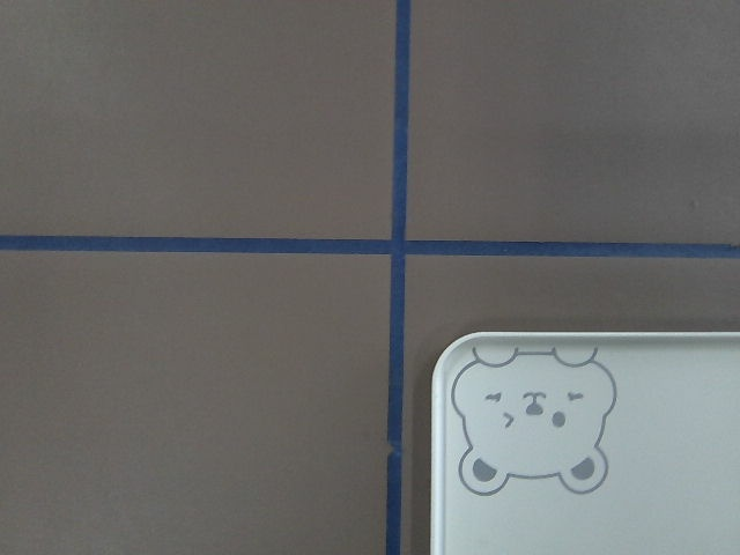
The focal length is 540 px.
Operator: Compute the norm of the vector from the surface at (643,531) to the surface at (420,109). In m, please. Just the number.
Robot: 0.330
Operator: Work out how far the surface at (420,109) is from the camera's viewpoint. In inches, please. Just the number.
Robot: 14.7
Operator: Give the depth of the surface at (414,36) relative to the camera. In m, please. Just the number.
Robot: 0.375
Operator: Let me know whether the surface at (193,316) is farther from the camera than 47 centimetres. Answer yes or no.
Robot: No
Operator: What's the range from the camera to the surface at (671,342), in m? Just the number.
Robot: 0.373
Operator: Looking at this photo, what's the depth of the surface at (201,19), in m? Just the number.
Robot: 0.371
